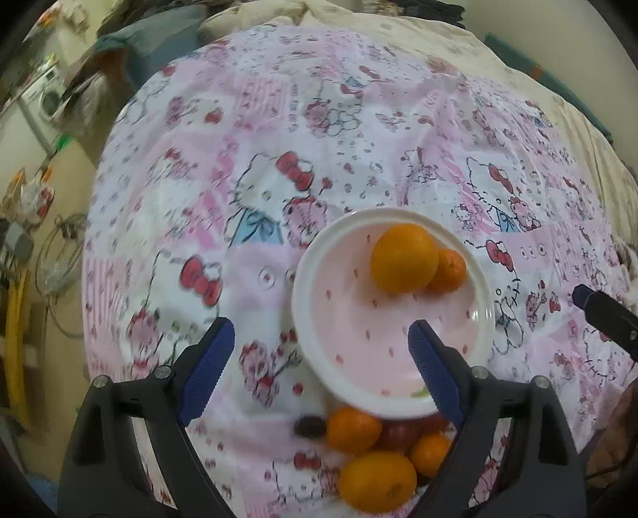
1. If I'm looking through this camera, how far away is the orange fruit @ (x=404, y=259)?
Roughly 19.2 centimeters.
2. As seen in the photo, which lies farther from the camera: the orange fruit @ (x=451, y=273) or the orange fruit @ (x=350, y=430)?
The orange fruit @ (x=451, y=273).
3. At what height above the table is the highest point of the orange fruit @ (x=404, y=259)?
Roughly 4.0 centimeters.
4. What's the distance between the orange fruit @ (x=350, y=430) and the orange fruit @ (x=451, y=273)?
Roughly 16.1 centimeters.
